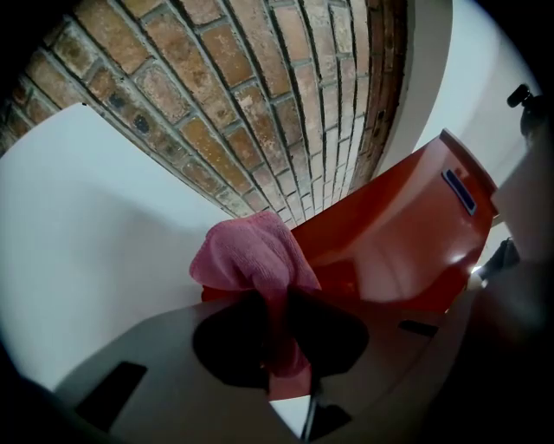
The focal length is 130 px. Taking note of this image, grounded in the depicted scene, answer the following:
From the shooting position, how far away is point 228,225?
0.10 m

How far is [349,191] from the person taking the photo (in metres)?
0.67

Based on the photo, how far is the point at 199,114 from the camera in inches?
6.66

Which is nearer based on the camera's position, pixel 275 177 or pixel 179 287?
pixel 179 287

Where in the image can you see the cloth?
[250,252]

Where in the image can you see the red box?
[398,235]

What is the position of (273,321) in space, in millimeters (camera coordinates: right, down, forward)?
(0, 82, 94)

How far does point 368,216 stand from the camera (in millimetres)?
127

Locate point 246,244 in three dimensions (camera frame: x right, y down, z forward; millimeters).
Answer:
(-22, 17, 102)

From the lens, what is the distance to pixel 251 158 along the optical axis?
292mm

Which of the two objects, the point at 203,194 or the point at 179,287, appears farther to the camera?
the point at 203,194

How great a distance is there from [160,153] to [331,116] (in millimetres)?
403

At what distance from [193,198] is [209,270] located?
0.792 feet

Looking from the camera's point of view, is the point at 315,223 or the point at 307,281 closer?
the point at 307,281

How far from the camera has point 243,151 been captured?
268 millimetres

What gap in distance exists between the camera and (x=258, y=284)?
0.315ft

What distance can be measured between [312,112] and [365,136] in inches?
10.77

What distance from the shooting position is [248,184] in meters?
0.36

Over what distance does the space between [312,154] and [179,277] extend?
42.9 centimetres
